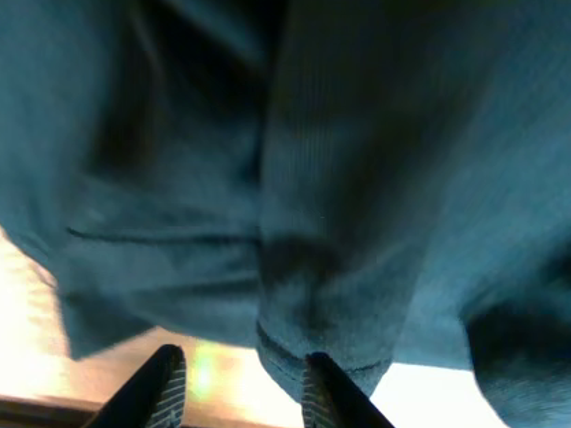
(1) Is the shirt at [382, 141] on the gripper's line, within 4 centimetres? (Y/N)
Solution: N
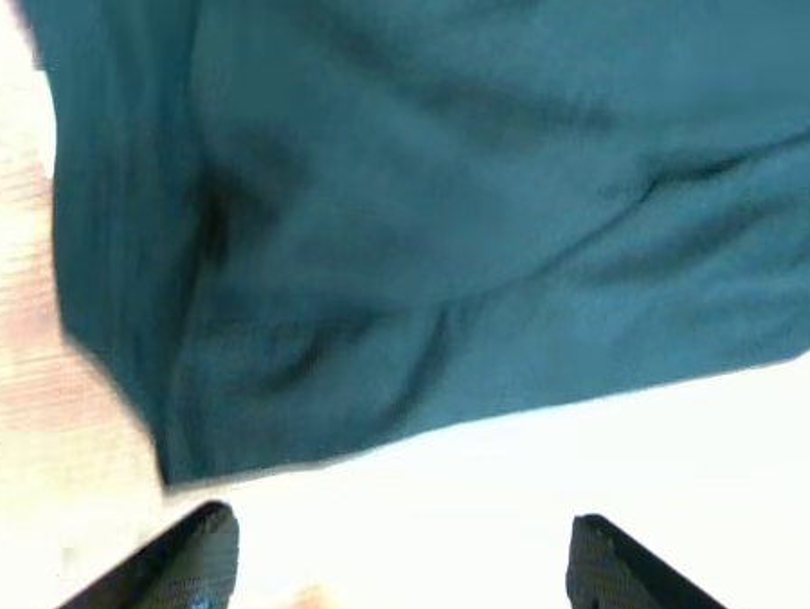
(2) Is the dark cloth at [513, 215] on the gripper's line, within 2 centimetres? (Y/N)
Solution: N
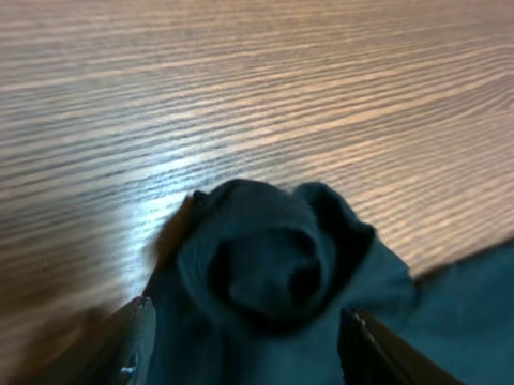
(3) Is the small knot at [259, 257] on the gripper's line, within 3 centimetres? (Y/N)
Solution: Y
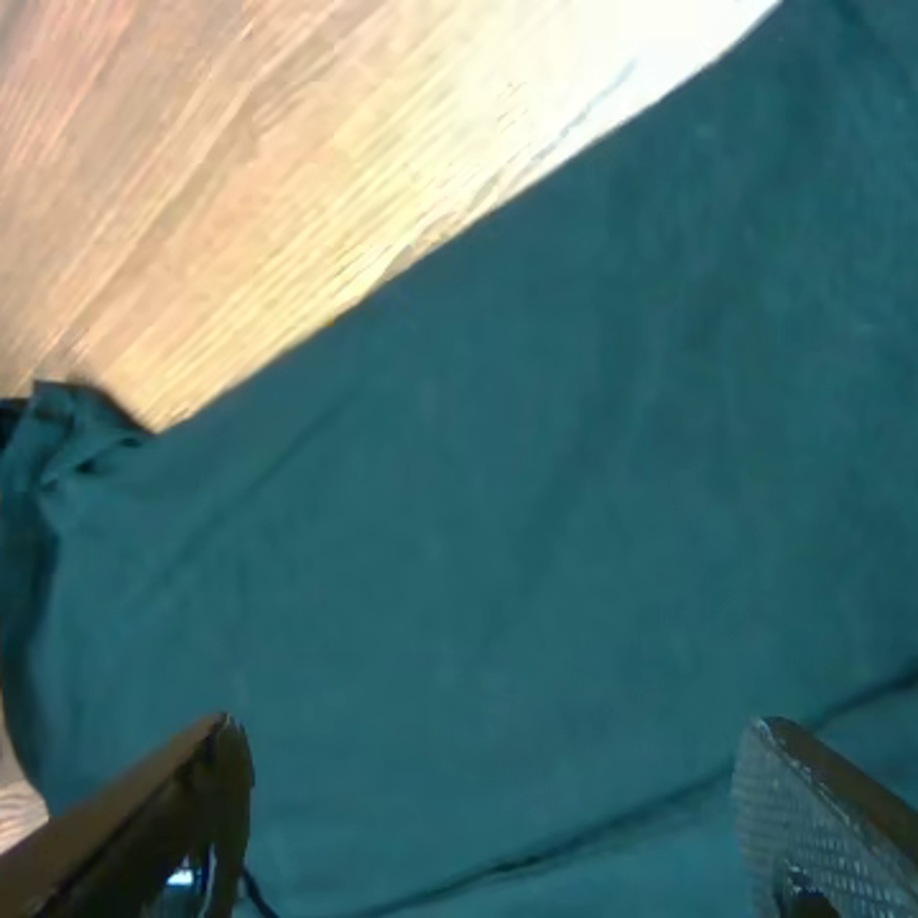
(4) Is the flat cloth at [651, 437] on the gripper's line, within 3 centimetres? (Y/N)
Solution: N
